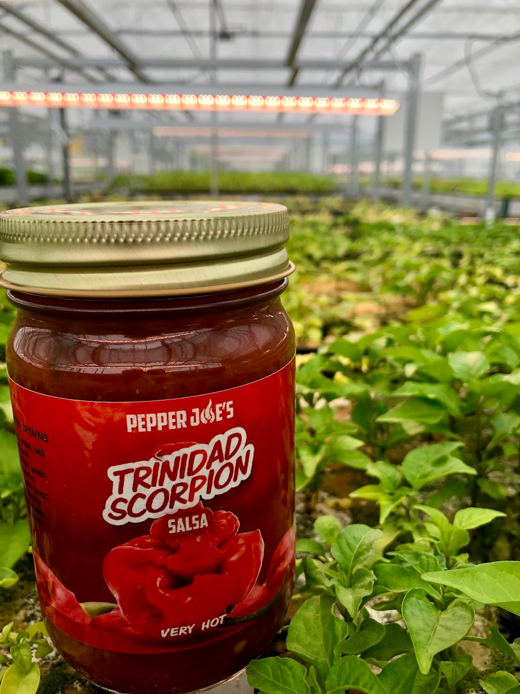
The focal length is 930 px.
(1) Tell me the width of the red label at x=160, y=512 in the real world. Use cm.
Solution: 7.5 cm
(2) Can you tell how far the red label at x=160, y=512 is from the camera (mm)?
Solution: 259 mm
